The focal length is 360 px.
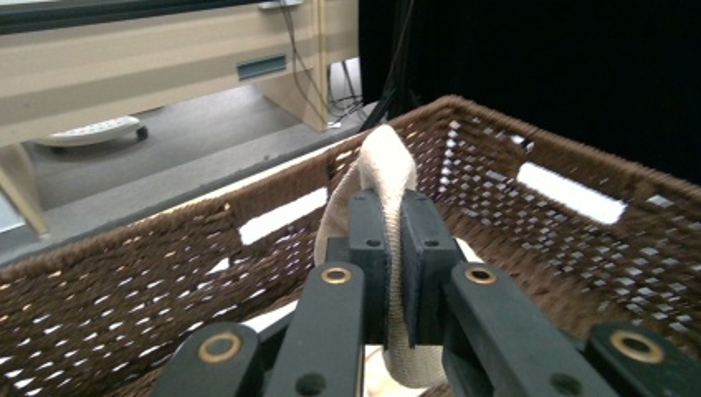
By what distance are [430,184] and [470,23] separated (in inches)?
48.75

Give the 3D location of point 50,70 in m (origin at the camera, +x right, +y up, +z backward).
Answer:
(-0.886, 0.379, -1.049)

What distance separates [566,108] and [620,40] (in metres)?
0.238

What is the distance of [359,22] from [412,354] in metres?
1.577

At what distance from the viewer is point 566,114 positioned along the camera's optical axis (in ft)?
3.899

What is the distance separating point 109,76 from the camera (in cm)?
114.7

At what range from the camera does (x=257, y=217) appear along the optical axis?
0.255m

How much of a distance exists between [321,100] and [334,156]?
1.506 m

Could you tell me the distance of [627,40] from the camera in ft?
3.228

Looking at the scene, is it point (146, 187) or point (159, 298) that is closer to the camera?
point (159, 298)

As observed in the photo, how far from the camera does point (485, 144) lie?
13.03 inches

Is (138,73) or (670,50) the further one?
(138,73)

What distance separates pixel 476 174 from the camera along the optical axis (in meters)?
0.350

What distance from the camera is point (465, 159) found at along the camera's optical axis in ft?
1.165

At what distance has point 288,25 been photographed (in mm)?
1432

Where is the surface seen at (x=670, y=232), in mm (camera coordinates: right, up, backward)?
(220, -23, -245)

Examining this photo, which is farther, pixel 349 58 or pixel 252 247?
pixel 349 58
